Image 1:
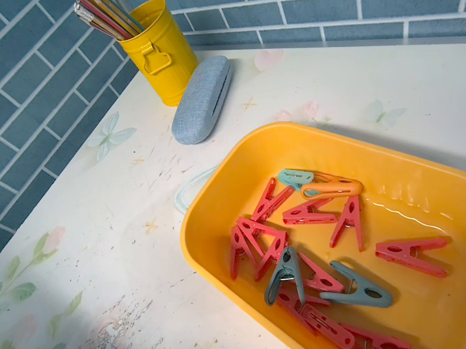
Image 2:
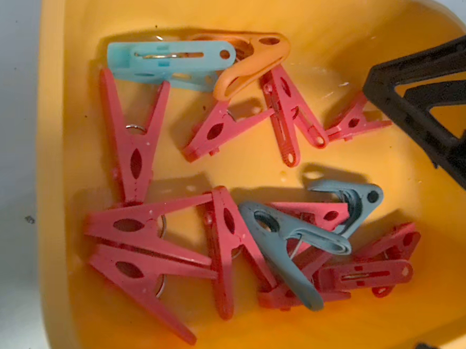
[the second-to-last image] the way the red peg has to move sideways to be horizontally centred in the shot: left.
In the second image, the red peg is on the left.
